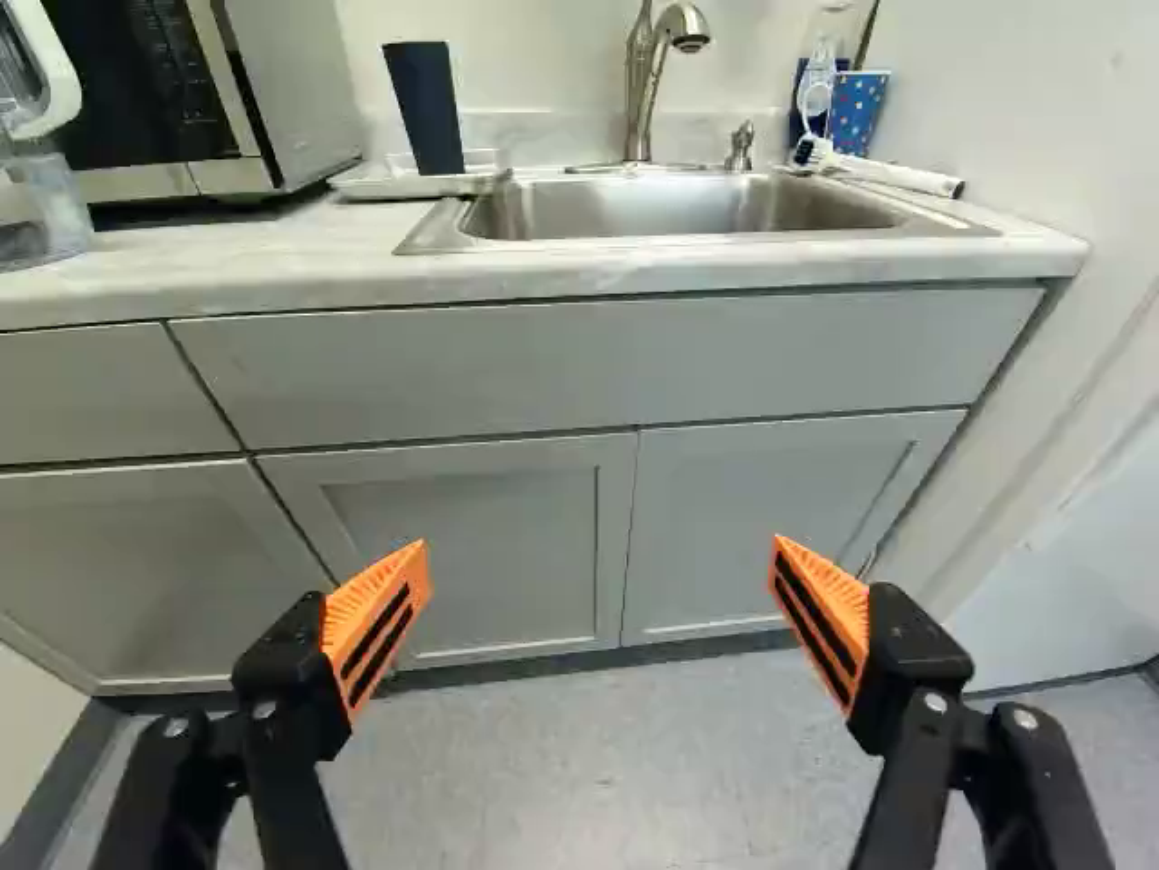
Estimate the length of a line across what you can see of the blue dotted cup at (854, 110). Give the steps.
Real span ≈ 8.6 cm
Endpoints: (831, 107), (880, 115)
Span in pixels = sqrt((880 - 831)^2 + (115 - 107)^2) = 50 px
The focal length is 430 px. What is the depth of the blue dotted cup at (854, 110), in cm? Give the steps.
Distance = focal length * real span / span in pixels = 430 * 8.6 / 50 = 74.0 cm
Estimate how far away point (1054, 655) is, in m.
0.80
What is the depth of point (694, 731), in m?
0.83
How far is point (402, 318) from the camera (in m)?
0.41
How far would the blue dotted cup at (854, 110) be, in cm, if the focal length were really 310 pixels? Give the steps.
Distance = focal length * real span / span in pixels = 310 * 8.6 / 50 = 53.3 cm
